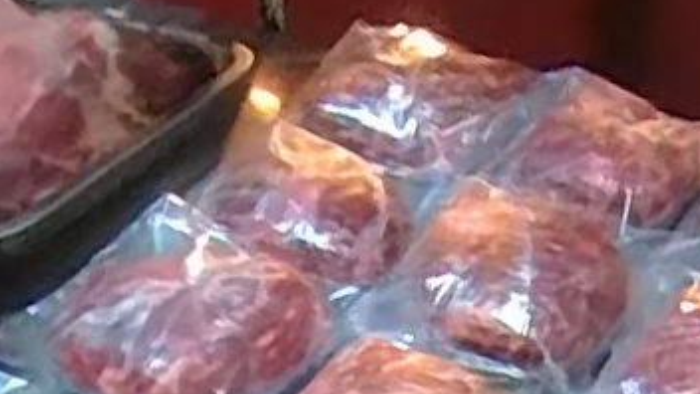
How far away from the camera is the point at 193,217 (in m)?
0.702

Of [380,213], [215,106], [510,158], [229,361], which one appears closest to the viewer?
[229,361]

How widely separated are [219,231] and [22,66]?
20.2 cm

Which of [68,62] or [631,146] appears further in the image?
[68,62]

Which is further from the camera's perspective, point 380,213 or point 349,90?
point 349,90

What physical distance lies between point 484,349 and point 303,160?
194 millimetres

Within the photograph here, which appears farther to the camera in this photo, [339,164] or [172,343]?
[339,164]

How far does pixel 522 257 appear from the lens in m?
0.621

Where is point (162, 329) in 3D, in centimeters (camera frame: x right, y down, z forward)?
(-9.0, 6.4, 60.2)

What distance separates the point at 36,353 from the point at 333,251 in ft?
0.526

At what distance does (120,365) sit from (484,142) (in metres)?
0.288

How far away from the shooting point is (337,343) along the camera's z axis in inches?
25.19

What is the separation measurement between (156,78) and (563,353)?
38.1 centimetres

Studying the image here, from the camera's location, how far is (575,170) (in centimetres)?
71.0

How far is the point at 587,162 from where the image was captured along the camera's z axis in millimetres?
713

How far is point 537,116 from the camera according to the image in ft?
2.571

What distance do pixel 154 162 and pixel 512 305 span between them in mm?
301

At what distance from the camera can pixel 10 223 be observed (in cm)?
71.0

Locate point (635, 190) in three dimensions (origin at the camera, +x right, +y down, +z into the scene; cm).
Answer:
(16.6, -0.5, 70.2)

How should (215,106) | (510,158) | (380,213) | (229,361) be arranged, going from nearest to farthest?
(229,361), (380,213), (510,158), (215,106)

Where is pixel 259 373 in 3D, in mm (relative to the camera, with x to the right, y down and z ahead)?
(-43, 85, 595)

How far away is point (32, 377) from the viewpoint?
0.629m

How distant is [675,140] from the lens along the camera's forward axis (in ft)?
2.427
